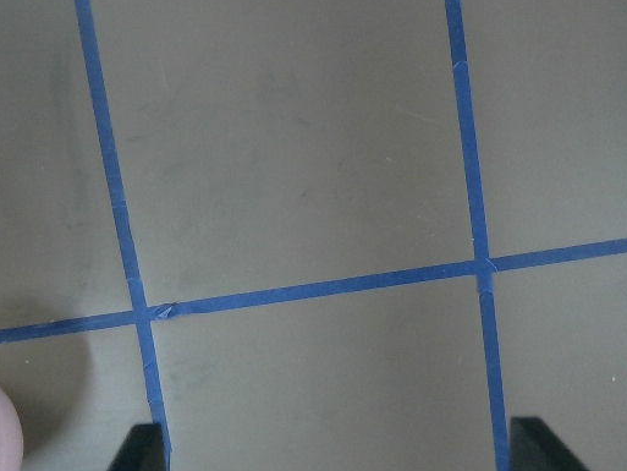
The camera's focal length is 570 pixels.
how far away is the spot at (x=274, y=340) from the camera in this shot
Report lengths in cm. 38.9 cm.
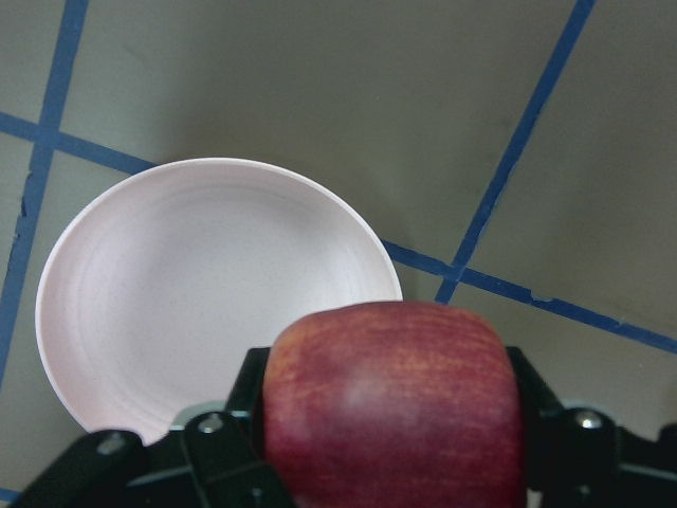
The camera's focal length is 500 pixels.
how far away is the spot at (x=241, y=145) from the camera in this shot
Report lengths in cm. 26.8 cm.
